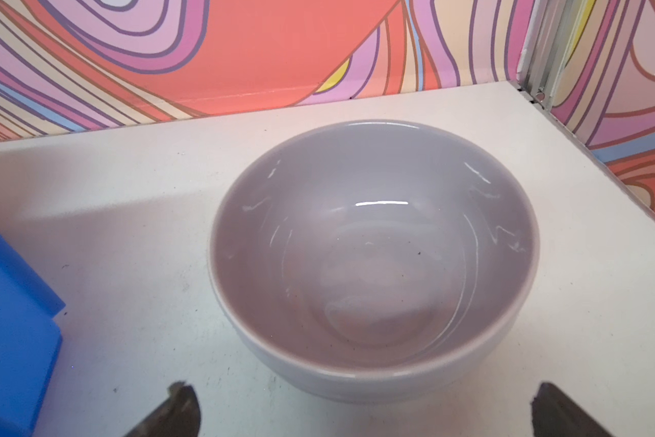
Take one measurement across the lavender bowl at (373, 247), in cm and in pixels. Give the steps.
Real size: about 13.9 cm
Opposite edges: (209, 261), (537, 261)
Size in the image = 537 - 209 = 328 px
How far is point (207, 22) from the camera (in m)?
0.35
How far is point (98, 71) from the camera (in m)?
0.36
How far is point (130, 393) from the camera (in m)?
0.18
